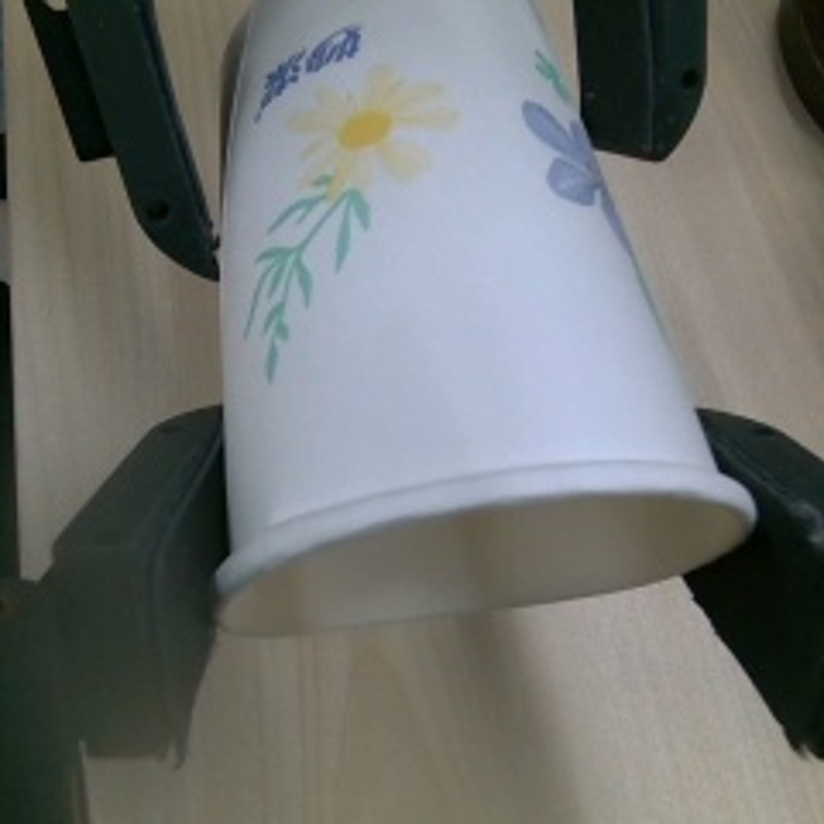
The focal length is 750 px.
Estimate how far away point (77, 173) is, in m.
0.20
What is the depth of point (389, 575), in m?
0.07
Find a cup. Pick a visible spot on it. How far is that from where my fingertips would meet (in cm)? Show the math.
Where the fingertips would meet: at (452, 468), depth ≈ 11.2 cm
Cup: at (472, 472), depth ≈ 5.8 cm
Forward = object depth - fingertip depth = 5.8 - 11.2 = -5.4 cm
Right of the fingertips ≈ -0.3 cm
Down from the fingertips ≈ -0.4 cm
Straight-line distance = √(forward² + right² + down²) = √((-5.4)² + (-0.3)² + (-0.4)²) = 5.4 cm
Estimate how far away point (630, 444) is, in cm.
6.3
